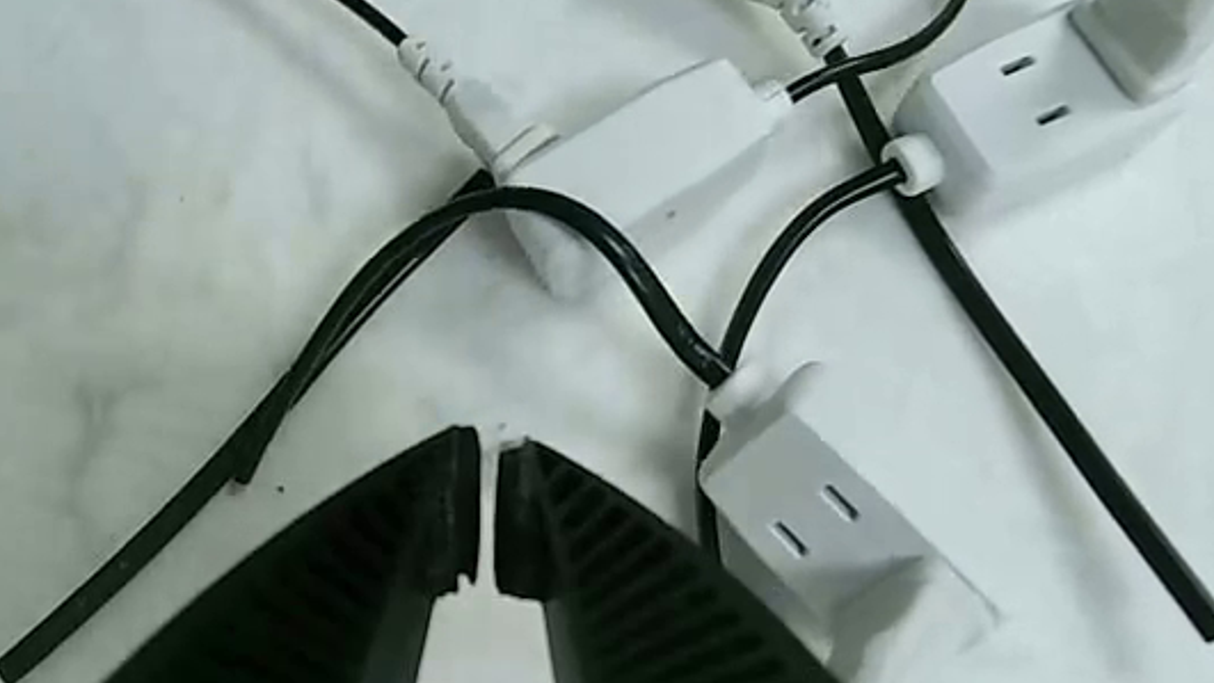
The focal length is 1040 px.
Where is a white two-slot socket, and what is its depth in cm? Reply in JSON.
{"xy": [1027, 115], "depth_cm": 19.5}
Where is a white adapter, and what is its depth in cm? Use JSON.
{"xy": [819, 547], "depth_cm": 16.8}
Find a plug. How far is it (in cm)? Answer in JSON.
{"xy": [1151, 28], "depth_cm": 18.5}
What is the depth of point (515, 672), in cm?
19.0
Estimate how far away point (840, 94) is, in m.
0.224
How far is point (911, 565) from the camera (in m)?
0.158
